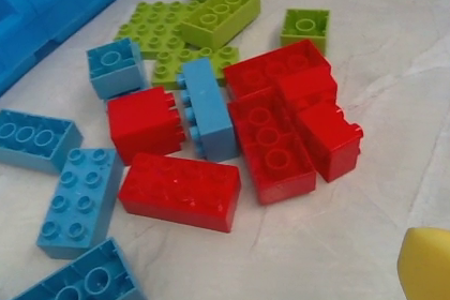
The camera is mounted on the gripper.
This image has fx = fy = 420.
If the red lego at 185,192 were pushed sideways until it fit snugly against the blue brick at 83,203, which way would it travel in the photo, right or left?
left

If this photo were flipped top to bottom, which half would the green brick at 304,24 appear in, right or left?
right

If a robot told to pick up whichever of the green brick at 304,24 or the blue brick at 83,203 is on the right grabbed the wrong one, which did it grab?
the blue brick

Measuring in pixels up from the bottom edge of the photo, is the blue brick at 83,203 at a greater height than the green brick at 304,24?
no

